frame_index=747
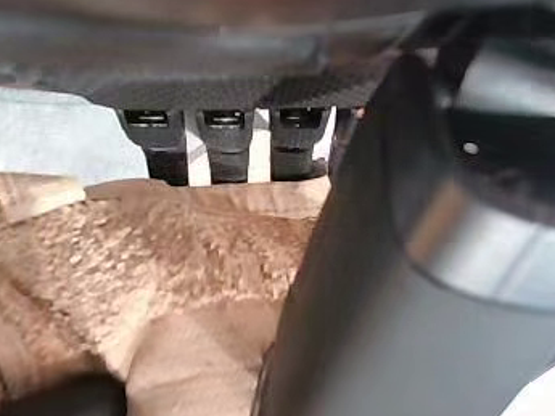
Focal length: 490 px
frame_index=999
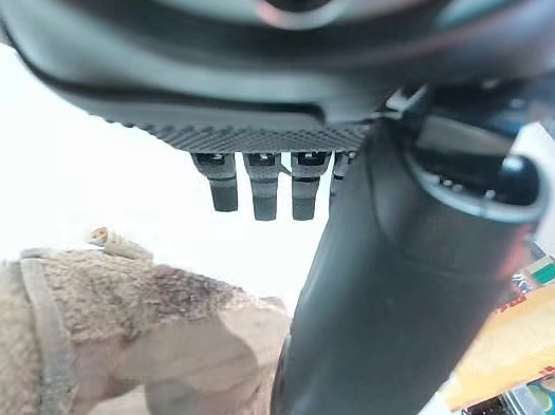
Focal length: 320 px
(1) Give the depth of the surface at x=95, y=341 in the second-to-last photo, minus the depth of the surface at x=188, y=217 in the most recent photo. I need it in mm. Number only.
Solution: -125
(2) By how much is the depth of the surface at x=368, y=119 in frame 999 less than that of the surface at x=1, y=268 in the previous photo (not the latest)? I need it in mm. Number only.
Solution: 61
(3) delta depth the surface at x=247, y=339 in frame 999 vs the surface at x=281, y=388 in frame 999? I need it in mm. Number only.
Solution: 43
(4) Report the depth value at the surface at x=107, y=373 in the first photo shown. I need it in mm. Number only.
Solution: 123
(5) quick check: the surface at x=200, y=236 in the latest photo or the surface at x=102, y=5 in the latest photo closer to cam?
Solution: surface at x=102, y=5 in the latest photo
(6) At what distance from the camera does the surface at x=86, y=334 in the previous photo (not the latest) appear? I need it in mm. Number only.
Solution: 122
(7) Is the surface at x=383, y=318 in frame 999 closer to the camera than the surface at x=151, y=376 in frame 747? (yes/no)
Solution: yes
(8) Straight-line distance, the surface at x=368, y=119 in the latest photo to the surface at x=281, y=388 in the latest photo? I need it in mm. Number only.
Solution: 72
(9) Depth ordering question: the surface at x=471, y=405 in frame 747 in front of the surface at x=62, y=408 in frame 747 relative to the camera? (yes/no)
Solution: yes
